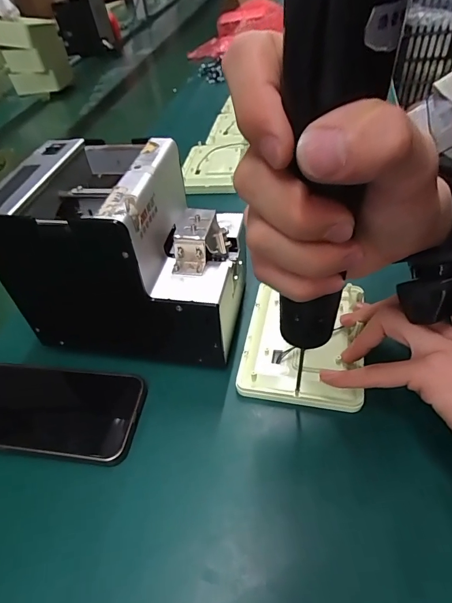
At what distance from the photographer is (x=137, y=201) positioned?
10.27 inches

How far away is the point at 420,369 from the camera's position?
0.236 meters

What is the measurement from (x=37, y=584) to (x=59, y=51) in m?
1.257

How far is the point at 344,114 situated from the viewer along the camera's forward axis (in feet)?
0.459

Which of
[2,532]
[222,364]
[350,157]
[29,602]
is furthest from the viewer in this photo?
[222,364]

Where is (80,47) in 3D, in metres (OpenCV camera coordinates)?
(-0.469, -0.794, 1.269)

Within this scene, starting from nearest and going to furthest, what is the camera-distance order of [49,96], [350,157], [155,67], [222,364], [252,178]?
[350,157], [252,178], [222,364], [49,96], [155,67]

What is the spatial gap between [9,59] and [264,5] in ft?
2.288

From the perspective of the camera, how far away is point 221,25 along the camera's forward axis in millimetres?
1125

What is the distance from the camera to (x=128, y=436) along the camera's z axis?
276 millimetres

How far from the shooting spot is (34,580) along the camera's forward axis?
0.211 m

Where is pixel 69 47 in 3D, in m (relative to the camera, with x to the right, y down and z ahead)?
(-0.500, -0.786, 1.257)

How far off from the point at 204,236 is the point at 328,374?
0.142 metres

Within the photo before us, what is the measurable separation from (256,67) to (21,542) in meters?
0.303

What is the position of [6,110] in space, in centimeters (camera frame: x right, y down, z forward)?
(-59.8, -50.6, 104.6)

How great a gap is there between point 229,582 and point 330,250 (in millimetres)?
201

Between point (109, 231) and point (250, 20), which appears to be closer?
point (109, 231)

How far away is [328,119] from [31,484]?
299 millimetres

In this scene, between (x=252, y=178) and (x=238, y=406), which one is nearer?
(x=252, y=178)

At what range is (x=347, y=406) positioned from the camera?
0.283 metres

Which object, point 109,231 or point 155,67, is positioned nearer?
point 109,231

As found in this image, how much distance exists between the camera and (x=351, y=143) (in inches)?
5.47

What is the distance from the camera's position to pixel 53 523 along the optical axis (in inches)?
9.37
